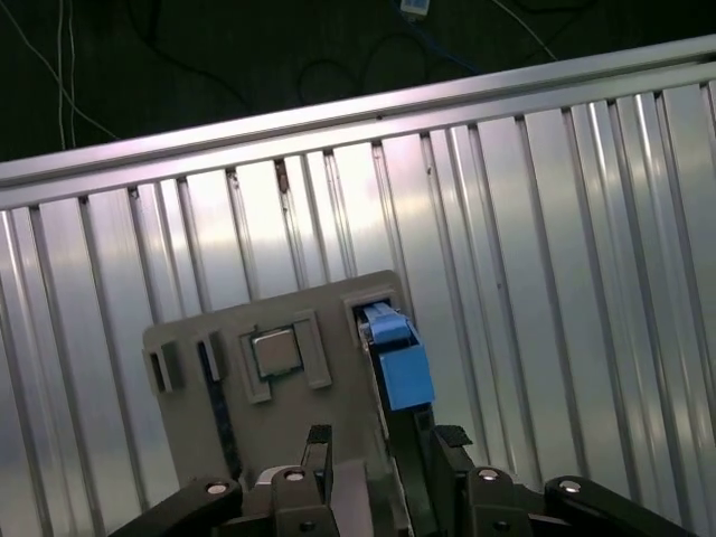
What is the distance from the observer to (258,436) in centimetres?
35.0

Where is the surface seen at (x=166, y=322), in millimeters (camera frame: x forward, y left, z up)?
(355, 152, -39)

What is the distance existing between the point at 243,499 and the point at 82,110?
136.2 centimetres

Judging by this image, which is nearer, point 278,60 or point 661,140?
point 661,140

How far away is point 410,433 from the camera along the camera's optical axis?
205 mm

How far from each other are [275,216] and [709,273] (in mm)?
365

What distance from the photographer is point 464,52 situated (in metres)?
1.199

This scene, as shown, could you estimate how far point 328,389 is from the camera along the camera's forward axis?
0.351 metres

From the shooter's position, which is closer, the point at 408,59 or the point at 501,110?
the point at 501,110

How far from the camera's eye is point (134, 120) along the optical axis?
3.839 ft

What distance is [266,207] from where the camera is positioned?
358mm

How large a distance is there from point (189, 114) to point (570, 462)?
3.837 feet

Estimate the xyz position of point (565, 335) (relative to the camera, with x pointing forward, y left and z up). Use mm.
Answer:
(365, -174, -51)

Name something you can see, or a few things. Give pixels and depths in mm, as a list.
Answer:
- disk [396,364]: 200 mm
- processor chip [274,352]: 340 mm

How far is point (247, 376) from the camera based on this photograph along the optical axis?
340 mm

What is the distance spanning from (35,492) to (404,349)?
34.8 centimetres

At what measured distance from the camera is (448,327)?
36.2 centimetres
